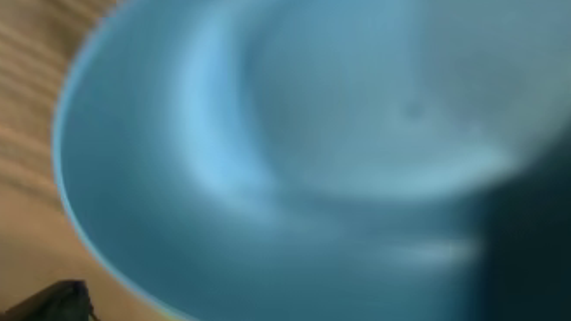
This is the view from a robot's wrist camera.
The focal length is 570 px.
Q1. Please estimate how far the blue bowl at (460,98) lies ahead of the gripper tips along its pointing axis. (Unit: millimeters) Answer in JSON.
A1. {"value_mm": 101}

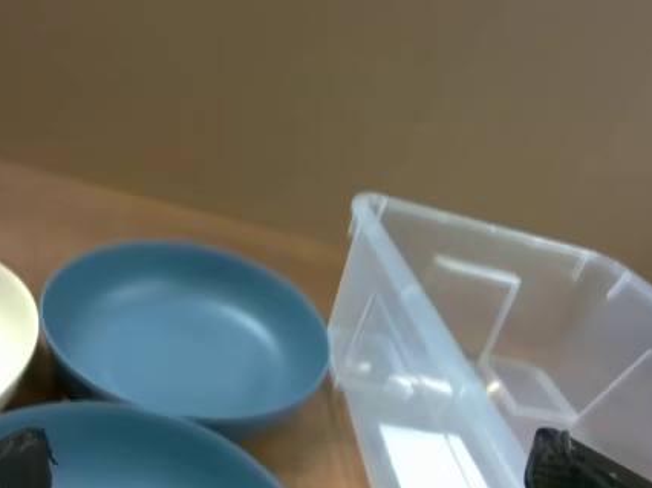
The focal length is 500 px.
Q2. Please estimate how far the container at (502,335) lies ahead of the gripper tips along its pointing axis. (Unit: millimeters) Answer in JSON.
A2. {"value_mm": 322}

